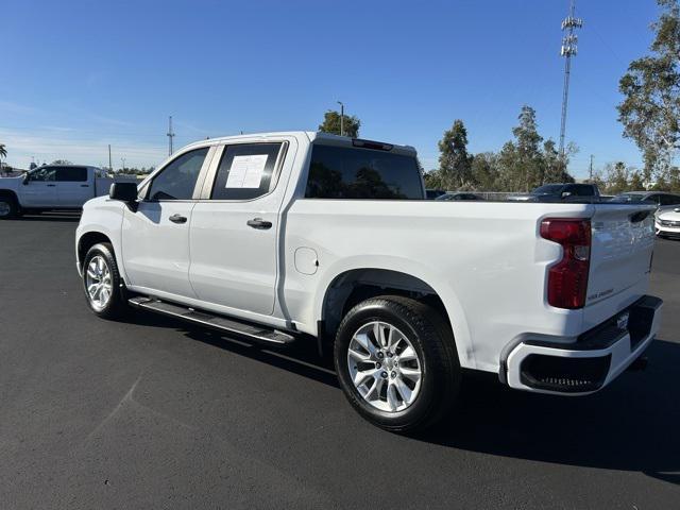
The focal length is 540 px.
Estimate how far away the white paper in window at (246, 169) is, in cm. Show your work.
Edges: (225, 187), (267, 155)
True span ≈ 43.8 cm
Span in pixels = √((267 - 225)² + (187 - 155)²) = 53 px
Distance from the camera = focal length × true span / span in pixels = 540 × 43.8 / 53 = 446.3 cm
